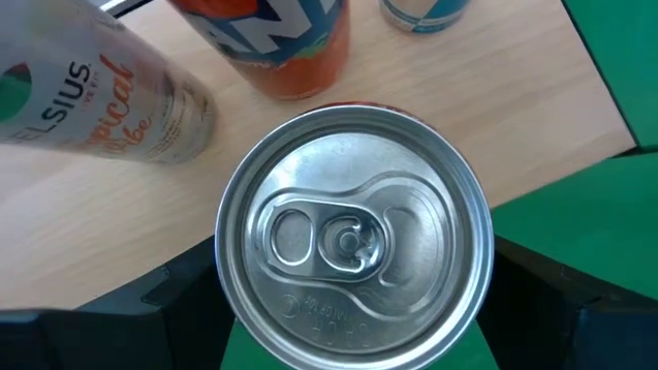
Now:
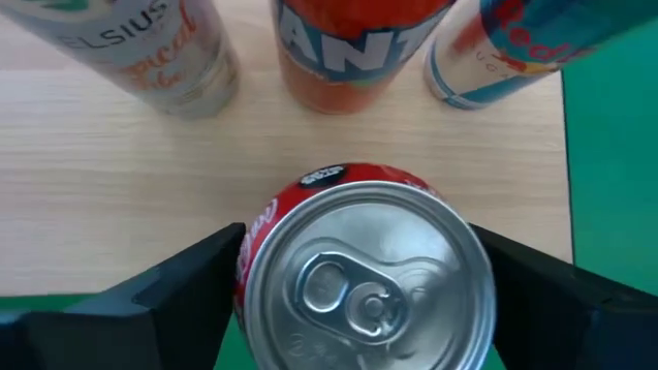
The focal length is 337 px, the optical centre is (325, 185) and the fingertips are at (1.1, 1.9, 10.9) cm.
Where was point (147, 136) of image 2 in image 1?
[160, 192]
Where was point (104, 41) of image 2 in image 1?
[50, 122]
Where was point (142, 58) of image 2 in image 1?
[96, 123]
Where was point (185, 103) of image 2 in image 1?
[169, 147]
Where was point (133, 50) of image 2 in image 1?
[82, 118]
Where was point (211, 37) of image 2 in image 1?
[155, 76]
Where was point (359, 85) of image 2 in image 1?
[310, 54]
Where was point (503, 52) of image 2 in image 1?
out of view
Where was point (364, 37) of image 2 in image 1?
[266, 3]
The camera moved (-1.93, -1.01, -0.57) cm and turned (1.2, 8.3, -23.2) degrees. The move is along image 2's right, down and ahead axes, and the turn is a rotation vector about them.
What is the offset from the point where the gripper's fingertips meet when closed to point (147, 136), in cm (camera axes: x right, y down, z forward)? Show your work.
In image 1: (160, 192)
Lens distortion: small
Corrected for the turn = (160, 192) rotated by (-1.2, -8.3, 23.2) degrees = (106, 118)
Disparity in x = 106 − 147 = -41 px
Pixels from centre = 106 − 325 = -219 px
Depth = (focal length × move right − pixels from centre × move ahead) ÷ disparity = (337 × (-1.93) − (-219) × (-0.57)) ÷ (-41) = (-650.41 − 124.83) ÷ (-41) = -775.24 ÷ (-41) = 18.9 cm
Right of the camera = (x − centre x) × depth ÷ focal length = (147 − 325) × 18.9 ÷ 337 = -10.0 cm
Down from the camera = (y − centre y) × depth ÷ focal length = (136 − 185) × 18.9 ÷ 337 = -2.7 cm
From the fingertips = (right, down, depth) − fingertips = (-10.0, -2.7, 18.9) − (1.1, 1.9, 10.9) = (-11.1, -4.6, 8.0) cm
Would the fingertips close on that exact spot? no
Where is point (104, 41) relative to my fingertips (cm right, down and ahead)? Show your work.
In image 1: (50, 122)
Lens distortion: small
Corrected for the turn = (50, 122) rotated by (-1.2, -8.3, 23.2) degrees = (16, -6)
Disparity in x = 16 − 104 = -88 px
Pixels from centre = 16 − 325 = -309 px
Depth = (focal length × move right − pixels from centre × move ahead) ÷ disparity = (337 × (-1.93) − (-309) × (-0.57)) ÷ (-88) = (-650.41 − 176.13) ÷ (-88) = -826.54 ÷ (-88) = 9.4 cm
Right of the camera = (x − centre x) × depth ÷ focal length = (104 − 325) × 9.4 ÷ 337 = -6.2 cm
Down from the camera = (y − centre y) × depth ÷ focal length = (41 − 185) × 9.4 ÷ 337 = -4.0 cm
From the fingertips = (right, down, depth) − fingertips = (-6.2, -4.0, 9.4) − (1.1, 1.9, 10.9) = (-7.3, -5.9, -1.5) cm
Would the fingertips close on that exact spot? no
